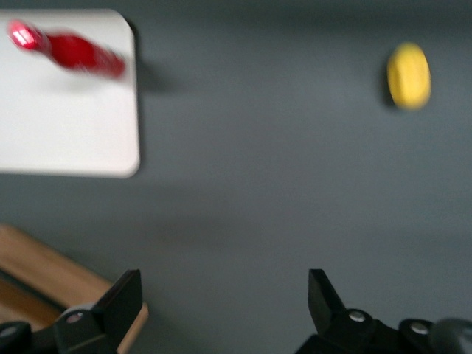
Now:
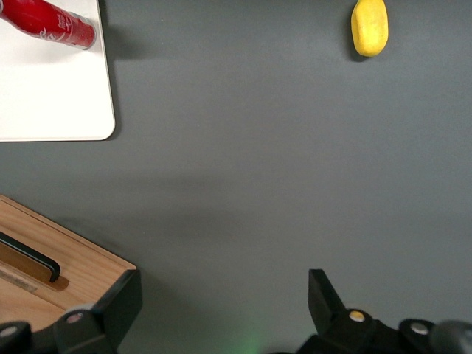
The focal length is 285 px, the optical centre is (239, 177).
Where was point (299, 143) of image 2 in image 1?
[329, 187]
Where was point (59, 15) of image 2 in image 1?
[95, 50]
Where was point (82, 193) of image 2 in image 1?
[96, 226]
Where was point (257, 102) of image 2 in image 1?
[289, 144]
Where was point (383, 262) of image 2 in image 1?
[408, 312]
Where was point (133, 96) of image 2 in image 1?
[160, 130]
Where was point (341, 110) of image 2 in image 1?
[373, 156]
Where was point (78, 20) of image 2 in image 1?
[112, 55]
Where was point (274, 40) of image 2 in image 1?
[310, 84]
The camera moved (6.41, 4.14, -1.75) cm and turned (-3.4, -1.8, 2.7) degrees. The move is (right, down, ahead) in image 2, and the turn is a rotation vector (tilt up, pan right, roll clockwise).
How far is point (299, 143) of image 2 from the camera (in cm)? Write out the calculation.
In image 1: (329, 187)
Lens distortion: small
Without the rotation = (329, 187) rotated by (3.4, 1.8, -2.7) degrees = (339, 166)
Disparity in x = 339 - 299 = 40 px
Pixels from centre = 339 - 239 = 100 px
Depth = (focal length * move right - pixels from centre * move ahead) / disparity = (285 * 6.41 - 100 * (-1.75)) / 40 = (1826.85 - (-175)) / 40 = 2001.85 / 40 = 50.0 cm
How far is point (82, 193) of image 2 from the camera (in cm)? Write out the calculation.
In image 1: (96, 226)
Lens distortion: small
Without the rotation = (96, 226) rotated by (3.4, 1.8, -2.7) degrees = (110, 214)
Disparity in x = 110 - 82 = 28 px
Pixels from centre = 110 - 239 = -129 px
Depth = (focal length * move right - pixels from centre * move ahead) / disparity = (285 * 6.41 - (-129) * (-1.75)) / 28 = (1826.85 - 225.75) / 28 = 1601.1 / 28 = 57.2 cm
